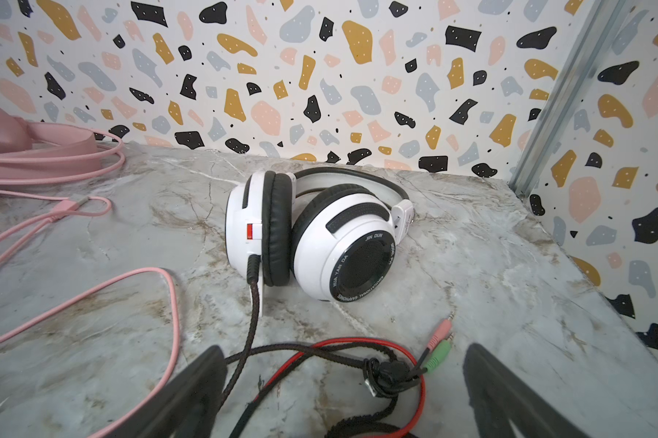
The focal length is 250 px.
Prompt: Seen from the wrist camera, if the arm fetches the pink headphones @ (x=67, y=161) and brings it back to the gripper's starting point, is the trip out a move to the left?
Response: yes

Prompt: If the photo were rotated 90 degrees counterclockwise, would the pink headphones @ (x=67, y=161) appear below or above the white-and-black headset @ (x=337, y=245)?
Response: below

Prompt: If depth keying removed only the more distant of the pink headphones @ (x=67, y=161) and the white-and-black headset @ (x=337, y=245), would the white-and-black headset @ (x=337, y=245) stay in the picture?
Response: yes

